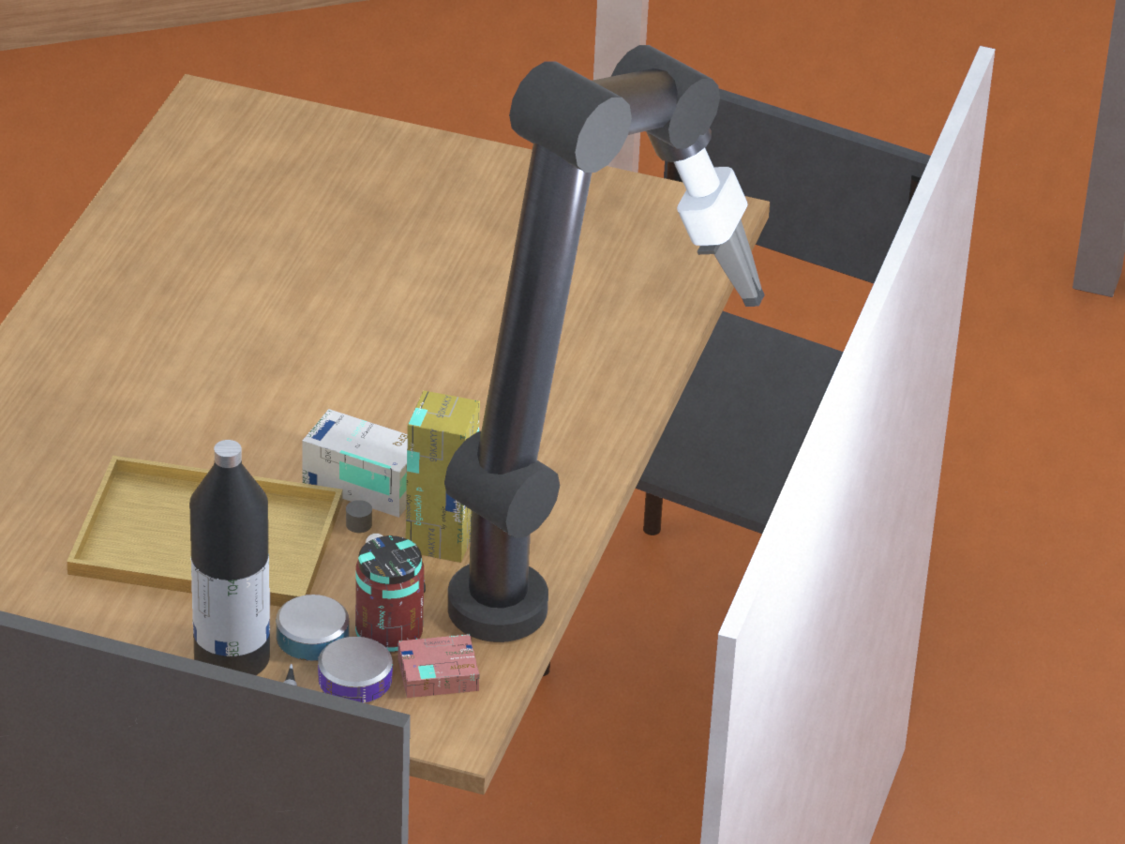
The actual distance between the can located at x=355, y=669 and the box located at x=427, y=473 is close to 0.27 m.
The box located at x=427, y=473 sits 4.56 m from the camera.
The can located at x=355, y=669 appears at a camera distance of 4.43 m.
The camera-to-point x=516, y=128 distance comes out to 4.21 m.
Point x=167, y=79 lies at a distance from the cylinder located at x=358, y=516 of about 2.59 m.
